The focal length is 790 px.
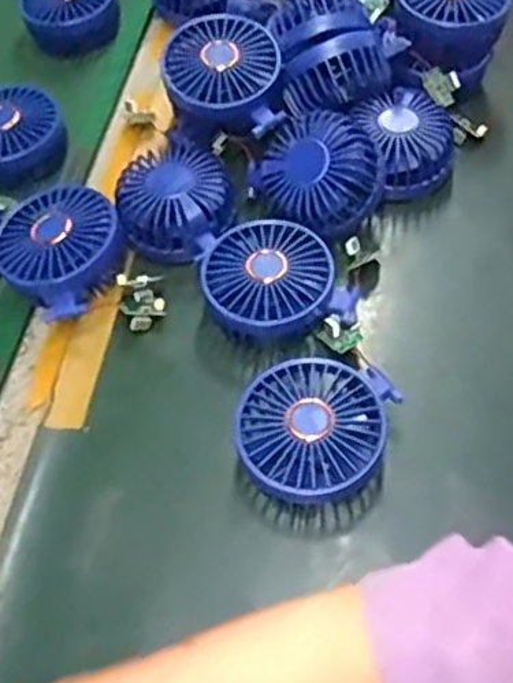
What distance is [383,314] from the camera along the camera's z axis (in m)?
0.555

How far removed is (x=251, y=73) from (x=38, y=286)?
0.216 m

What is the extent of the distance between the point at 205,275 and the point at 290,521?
0.168 m

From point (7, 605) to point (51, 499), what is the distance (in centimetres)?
6.7

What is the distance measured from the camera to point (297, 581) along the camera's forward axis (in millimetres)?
461

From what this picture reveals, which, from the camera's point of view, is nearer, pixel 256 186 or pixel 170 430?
pixel 170 430

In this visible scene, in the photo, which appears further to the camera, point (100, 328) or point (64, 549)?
point (100, 328)

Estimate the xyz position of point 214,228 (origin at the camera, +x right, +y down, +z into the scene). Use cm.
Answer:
(-3.0, -8.0, 55.9)

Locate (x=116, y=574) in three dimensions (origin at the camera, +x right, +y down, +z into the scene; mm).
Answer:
(-78, 132, 460)

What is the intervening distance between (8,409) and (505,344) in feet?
1.091

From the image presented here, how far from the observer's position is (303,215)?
0.559 metres

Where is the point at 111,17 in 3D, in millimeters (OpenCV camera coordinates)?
(-134, -301, 731)

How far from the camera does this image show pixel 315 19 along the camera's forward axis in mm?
602

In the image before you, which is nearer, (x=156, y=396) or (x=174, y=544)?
(x=174, y=544)

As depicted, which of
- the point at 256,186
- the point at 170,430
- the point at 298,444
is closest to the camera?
the point at 298,444

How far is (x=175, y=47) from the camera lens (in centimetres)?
56.7

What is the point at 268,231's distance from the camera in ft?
1.786

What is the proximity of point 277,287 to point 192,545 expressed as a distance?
171mm

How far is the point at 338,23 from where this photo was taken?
1.947 ft

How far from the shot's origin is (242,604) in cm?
44.9

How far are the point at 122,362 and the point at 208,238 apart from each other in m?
0.105

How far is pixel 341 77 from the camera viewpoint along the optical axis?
1.880 feet

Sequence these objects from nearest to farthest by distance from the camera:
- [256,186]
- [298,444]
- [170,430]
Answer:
[298,444], [170,430], [256,186]
